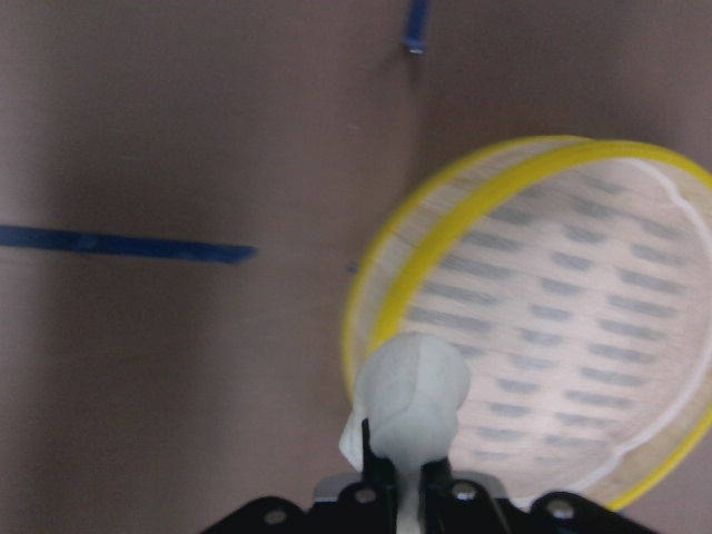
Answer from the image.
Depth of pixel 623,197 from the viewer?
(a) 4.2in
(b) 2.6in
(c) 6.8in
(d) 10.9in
(d)
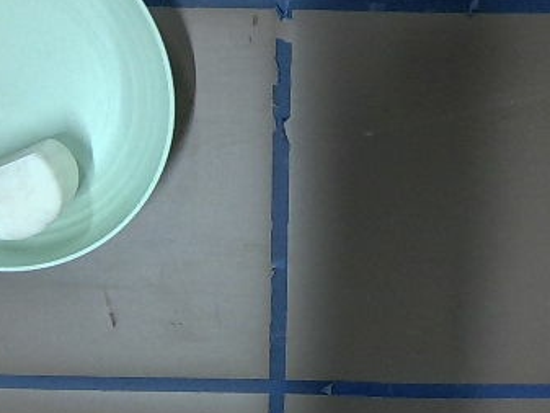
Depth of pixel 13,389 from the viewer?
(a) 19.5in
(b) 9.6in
(a)
